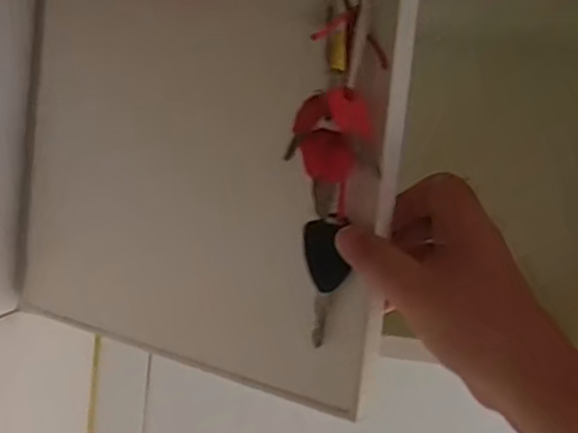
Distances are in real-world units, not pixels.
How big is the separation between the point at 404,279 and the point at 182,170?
226 mm

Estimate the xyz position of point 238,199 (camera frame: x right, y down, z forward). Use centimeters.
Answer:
(-3.6, -1.2, 48.7)

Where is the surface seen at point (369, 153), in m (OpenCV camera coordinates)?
(0.042, -0.033, 0.356)

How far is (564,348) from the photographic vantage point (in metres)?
0.307

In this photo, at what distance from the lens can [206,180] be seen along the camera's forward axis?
19.58 inches

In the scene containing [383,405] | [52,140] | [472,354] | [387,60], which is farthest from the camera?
[383,405]

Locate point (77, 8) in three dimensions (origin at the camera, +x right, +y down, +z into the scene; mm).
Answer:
(-156, -154, 505)

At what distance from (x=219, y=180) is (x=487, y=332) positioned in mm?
242

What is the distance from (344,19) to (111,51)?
214mm

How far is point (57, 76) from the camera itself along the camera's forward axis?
522 mm

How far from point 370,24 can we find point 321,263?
13.1 cm

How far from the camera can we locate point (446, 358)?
329 millimetres

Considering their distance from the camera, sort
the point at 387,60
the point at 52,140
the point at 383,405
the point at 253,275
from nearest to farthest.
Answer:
the point at 387,60, the point at 253,275, the point at 52,140, the point at 383,405

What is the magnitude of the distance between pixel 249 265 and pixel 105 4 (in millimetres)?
216

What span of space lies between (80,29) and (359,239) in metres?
0.289

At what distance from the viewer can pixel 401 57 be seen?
36.3 centimetres

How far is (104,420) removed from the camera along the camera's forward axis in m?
0.785

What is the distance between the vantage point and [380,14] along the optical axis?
36.1 centimetres

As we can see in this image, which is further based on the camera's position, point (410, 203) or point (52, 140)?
point (52, 140)

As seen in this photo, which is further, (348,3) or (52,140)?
(52,140)

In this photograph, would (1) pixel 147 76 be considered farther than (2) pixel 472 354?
Yes

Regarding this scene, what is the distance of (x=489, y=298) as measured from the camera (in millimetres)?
315

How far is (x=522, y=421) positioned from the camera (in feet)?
1.036
